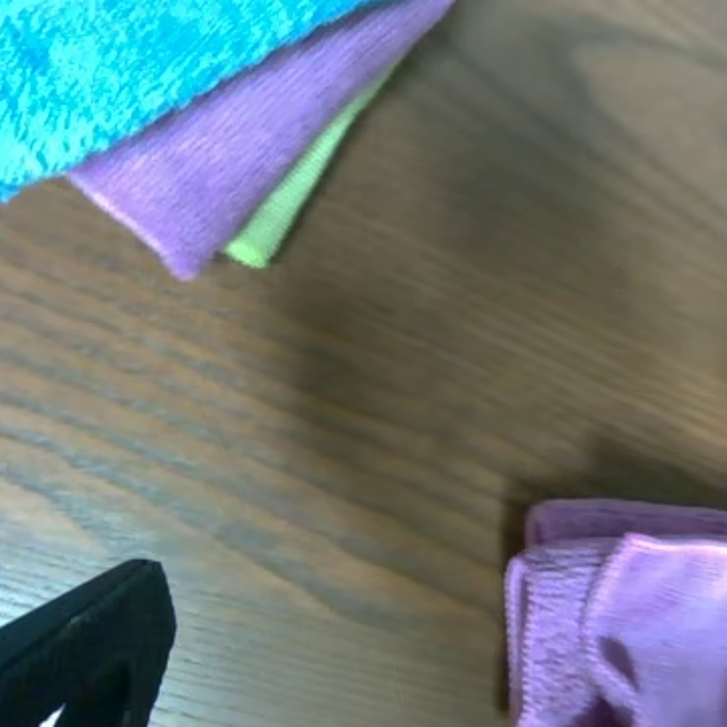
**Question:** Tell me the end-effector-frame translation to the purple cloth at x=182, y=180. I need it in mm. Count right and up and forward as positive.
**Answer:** -79, 38, 118

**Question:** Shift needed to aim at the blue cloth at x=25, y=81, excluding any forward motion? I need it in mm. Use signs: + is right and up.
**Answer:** -100, 65

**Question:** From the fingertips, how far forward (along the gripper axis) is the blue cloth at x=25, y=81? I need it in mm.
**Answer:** 92

